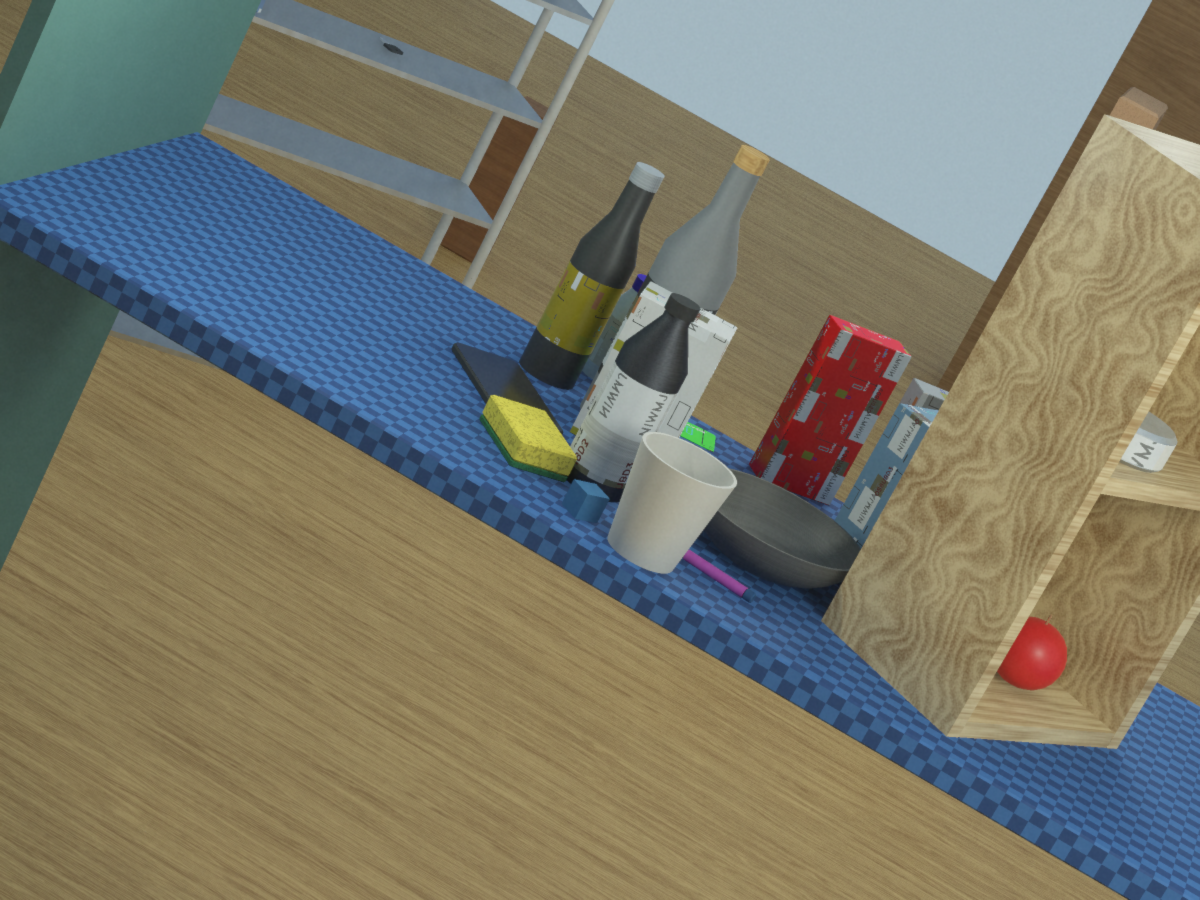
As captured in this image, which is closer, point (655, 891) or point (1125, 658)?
point (1125, 658)

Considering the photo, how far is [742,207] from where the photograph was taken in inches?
113.24

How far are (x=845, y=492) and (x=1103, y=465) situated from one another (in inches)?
107.54

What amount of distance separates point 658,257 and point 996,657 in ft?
1.808

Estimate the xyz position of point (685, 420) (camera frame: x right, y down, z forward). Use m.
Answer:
(0.080, -0.028, 2.846)

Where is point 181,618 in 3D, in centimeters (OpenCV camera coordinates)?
(-49.5, 19.9, 358.6)

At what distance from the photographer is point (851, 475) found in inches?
211.30

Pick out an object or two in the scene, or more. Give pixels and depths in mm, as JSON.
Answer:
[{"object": "box", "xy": [829, 410], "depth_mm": 2991}, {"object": "bottle", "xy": [590, 286], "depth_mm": 2935}]

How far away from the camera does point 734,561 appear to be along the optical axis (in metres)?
2.740

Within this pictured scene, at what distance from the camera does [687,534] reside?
2.626 m

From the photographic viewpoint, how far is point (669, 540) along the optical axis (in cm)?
262.3

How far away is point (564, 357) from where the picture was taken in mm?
2960

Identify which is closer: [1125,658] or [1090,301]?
[1090,301]

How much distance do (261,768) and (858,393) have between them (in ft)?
2.710

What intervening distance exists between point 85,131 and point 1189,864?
4.005 feet

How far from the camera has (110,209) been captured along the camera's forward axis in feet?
9.274

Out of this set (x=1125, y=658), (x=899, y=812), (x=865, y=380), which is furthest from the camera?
(x=899, y=812)

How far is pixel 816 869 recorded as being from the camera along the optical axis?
12.438 feet
